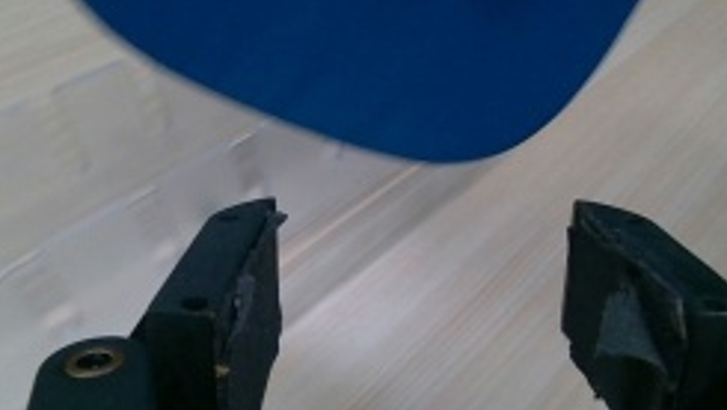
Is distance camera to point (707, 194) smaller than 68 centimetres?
yes
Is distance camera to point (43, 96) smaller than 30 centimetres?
yes
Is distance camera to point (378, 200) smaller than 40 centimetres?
yes
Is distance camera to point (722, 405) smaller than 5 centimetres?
no
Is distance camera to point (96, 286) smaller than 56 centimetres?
yes
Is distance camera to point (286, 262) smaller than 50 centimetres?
yes
